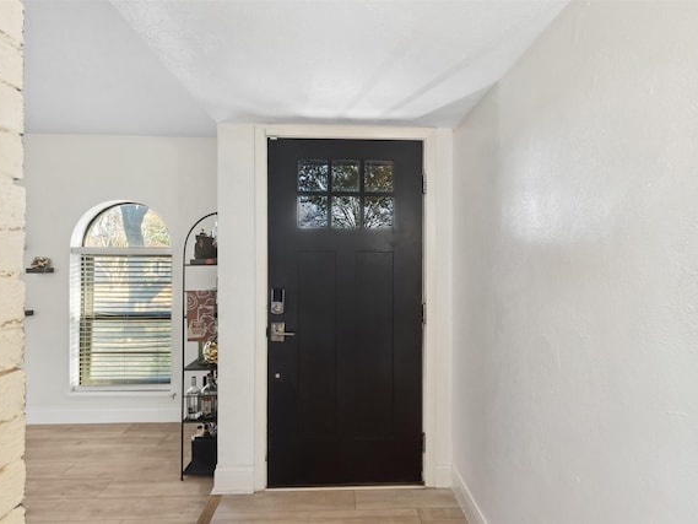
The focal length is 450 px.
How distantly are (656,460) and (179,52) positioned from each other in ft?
6.77

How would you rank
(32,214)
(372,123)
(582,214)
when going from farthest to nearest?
(32,214) → (372,123) → (582,214)

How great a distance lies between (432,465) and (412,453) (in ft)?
0.45

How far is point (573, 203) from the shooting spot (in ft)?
4.54

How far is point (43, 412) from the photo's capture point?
3.76 m

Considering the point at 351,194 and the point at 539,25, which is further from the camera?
the point at 351,194

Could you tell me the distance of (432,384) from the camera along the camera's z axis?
2.75 metres

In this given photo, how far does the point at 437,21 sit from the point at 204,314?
7.31 ft

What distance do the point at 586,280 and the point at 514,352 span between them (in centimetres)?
61

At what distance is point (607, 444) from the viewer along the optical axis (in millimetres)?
1215

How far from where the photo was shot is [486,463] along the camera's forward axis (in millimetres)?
2164

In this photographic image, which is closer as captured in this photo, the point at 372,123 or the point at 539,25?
the point at 539,25

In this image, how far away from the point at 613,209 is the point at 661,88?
0.31 m

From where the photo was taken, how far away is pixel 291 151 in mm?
2758

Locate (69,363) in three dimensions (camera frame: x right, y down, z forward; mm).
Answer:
(-2359, 858, 3790)

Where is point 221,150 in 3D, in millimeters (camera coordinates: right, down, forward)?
(-770, -675, 2701)

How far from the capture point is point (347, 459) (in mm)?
2749

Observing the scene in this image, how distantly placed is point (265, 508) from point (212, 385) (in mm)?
888

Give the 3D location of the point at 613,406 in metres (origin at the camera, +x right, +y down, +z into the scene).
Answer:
(0.71, 0.39, 1.19)

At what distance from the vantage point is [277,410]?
108 inches

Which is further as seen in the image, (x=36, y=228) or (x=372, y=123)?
(x=36, y=228)

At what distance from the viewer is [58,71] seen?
2.53m

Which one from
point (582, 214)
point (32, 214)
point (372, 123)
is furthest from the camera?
point (32, 214)
